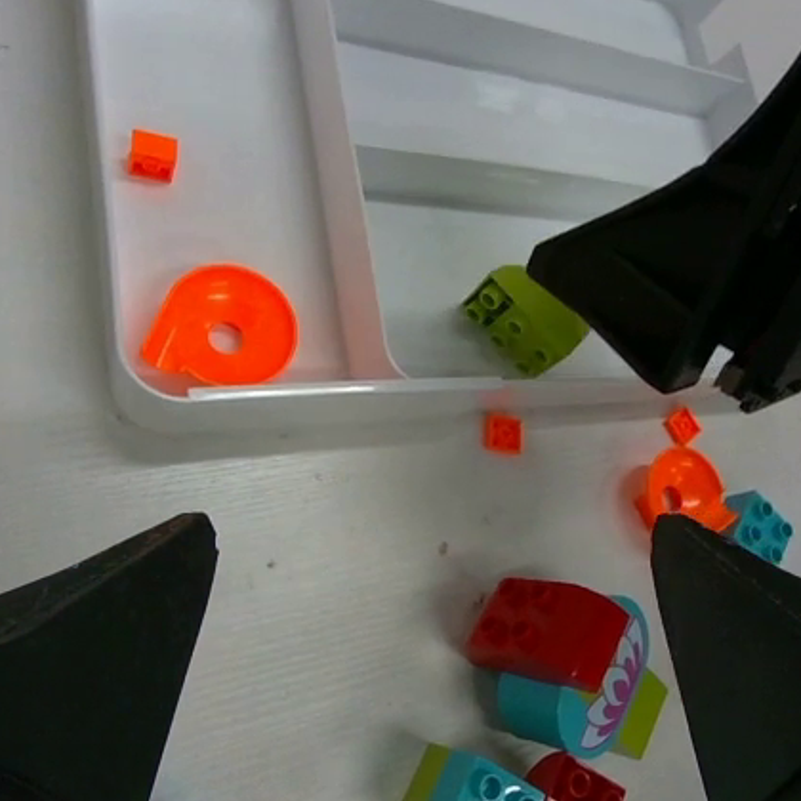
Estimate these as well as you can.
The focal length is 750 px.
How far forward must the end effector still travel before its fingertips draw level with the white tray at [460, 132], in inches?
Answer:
Roughly 10.3 in
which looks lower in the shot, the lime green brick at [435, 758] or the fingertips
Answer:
The lime green brick at [435, 758]
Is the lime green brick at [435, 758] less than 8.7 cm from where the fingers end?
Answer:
No
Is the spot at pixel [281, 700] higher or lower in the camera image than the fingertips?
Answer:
Lower
